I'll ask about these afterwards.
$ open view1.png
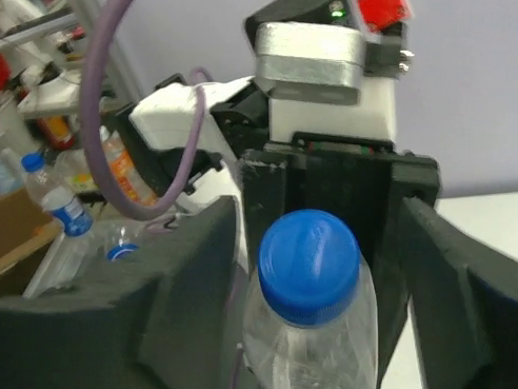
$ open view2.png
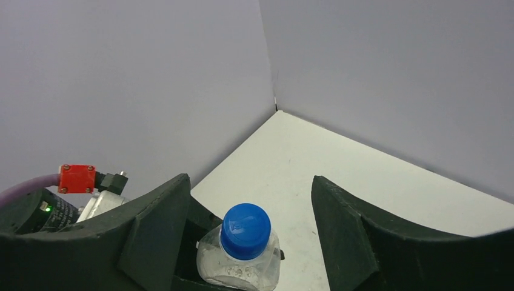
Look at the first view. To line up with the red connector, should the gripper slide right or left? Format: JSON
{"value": "right"}
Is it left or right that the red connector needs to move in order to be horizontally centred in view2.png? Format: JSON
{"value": "right"}
